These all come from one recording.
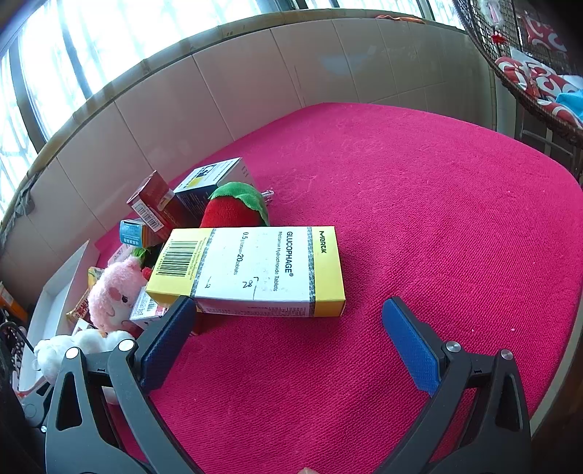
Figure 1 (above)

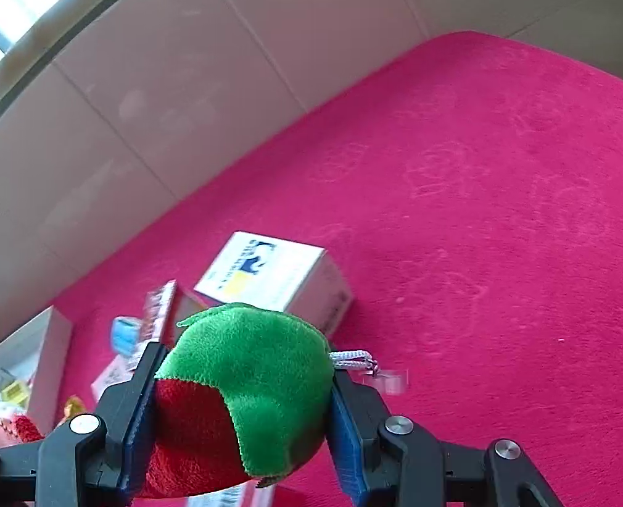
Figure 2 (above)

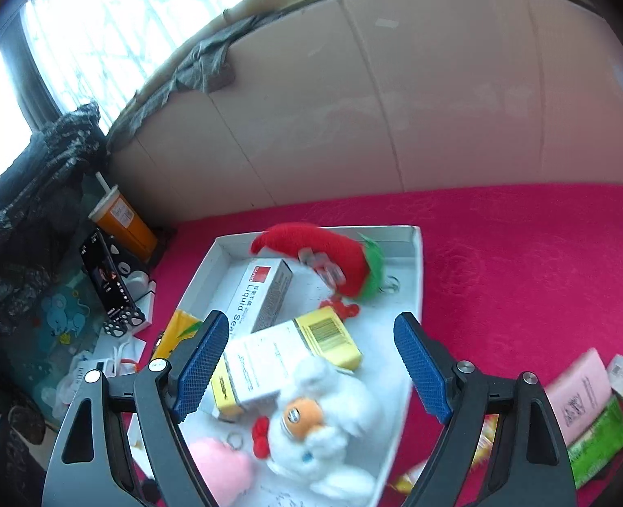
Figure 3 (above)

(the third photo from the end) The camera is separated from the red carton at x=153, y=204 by 191mm.
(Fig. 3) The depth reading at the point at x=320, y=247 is 211mm.
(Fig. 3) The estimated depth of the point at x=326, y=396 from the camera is 132mm.
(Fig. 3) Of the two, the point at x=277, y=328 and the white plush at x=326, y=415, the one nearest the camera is the white plush at x=326, y=415.
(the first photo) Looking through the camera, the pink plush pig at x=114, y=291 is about 149mm away.
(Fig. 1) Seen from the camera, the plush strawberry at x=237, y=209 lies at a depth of 196mm.
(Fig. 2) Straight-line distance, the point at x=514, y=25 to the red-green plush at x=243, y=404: 634mm.
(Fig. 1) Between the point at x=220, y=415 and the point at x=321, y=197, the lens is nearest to the point at x=220, y=415.
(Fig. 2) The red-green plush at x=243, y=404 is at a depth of 87mm.
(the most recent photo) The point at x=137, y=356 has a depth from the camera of 294mm.
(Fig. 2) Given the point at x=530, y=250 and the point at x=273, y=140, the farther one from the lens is the point at x=273, y=140.
